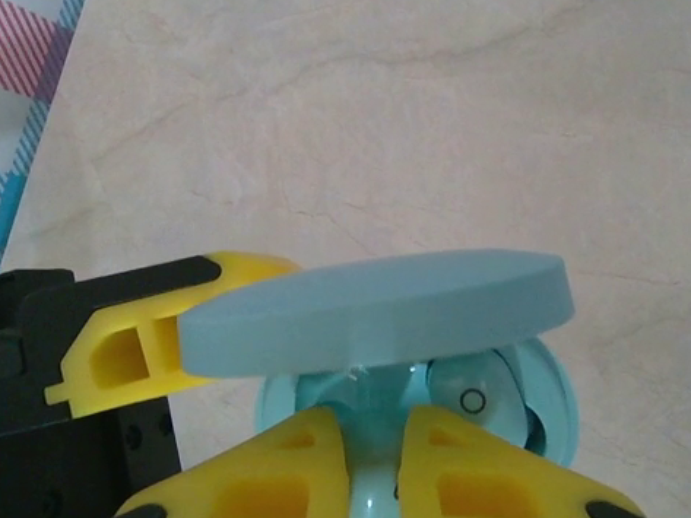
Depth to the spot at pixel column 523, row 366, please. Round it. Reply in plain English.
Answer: The spot at pixel column 523, row 366 appears at a camera distance of 4 in.
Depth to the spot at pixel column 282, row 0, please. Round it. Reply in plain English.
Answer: The spot at pixel column 282, row 0 appears at a camera distance of 18 in.
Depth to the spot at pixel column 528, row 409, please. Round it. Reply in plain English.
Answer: The spot at pixel column 528, row 409 appears at a camera distance of 4 in.
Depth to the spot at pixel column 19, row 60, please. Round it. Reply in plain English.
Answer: The spot at pixel column 19, row 60 appears at a camera distance of 24 in.
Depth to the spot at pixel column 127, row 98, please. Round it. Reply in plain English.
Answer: The spot at pixel column 127, row 98 appears at a camera distance of 21 in.
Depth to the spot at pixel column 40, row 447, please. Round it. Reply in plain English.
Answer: The spot at pixel column 40, row 447 appears at a camera distance of 5 in.
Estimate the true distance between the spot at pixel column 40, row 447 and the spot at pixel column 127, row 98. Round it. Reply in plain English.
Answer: The spot at pixel column 40, row 447 and the spot at pixel column 127, row 98 are 19 in apart.
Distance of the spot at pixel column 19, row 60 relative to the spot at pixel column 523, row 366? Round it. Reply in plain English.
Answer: The direct distance between the spot at pixel column 523, row 366 and the spot at pixel column 19, row 60 works out to 27 in.
